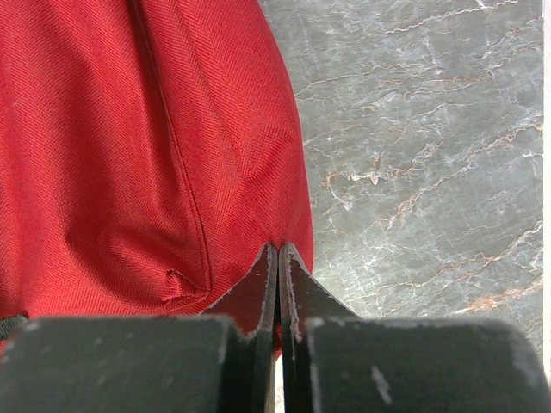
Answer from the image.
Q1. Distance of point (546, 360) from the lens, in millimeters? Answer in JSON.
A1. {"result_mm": 271}

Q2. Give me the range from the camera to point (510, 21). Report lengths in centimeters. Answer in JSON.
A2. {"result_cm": 25}

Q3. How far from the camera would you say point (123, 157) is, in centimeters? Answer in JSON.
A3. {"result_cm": 19}

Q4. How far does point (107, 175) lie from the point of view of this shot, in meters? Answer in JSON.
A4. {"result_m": 0.19}

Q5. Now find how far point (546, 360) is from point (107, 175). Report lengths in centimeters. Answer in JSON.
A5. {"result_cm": 33}

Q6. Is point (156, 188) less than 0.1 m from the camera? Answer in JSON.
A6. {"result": false}

